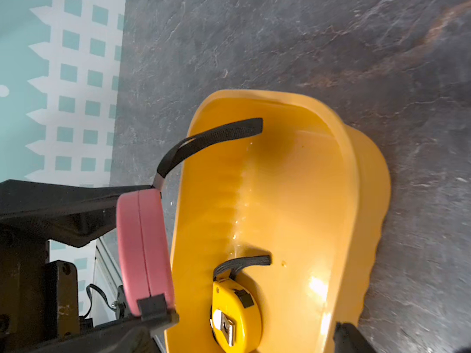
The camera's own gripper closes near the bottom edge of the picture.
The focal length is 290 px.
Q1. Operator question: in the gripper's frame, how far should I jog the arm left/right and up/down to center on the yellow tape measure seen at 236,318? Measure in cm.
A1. 0.5 cm to the left; 12.8 cm down

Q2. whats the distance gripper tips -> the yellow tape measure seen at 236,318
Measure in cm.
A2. 17.5 cm

